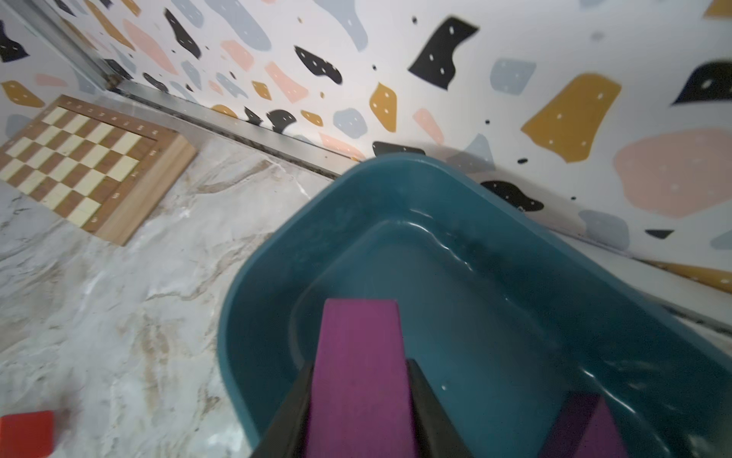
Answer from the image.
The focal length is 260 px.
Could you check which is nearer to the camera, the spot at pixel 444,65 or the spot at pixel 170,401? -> The spot at pixel 444,65
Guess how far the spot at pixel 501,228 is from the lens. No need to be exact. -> About 152 mm
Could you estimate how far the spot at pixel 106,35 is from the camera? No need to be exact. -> About 343 mm
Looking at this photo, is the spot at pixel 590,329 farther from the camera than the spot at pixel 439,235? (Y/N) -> N
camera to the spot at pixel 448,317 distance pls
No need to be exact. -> About 178 mm
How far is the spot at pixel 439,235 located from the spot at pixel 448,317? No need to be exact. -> About 58 mm
